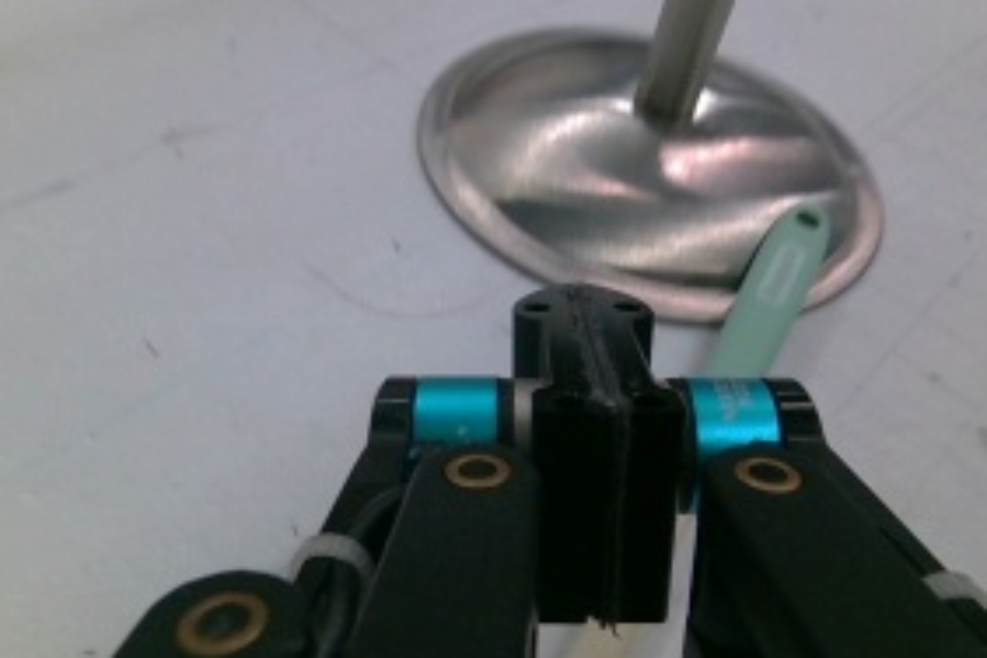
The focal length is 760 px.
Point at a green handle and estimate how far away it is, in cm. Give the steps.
Location: (778, 288)
Opposite edges: (744, 282), (798, 306)
Size in the image = sqrt((798 - 744)**2 + (306 - 282)**2) = 59 px
Physical size ~ 1.5 cm
Depth = focal length * physical size / size in the image = 760 * 1.5 / 59 = 19.3 cm
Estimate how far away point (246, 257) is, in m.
0.19
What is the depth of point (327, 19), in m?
0.28
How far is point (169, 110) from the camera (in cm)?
23.0
